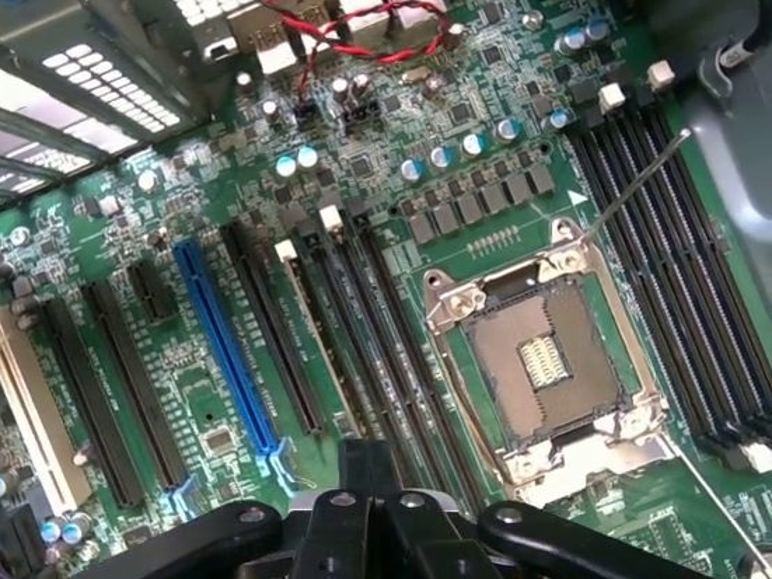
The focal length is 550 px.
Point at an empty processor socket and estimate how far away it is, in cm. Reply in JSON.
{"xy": [545, 365], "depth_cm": 22.3}
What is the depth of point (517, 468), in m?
0.220
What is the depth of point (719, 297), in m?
0.219
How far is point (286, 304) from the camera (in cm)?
22.7
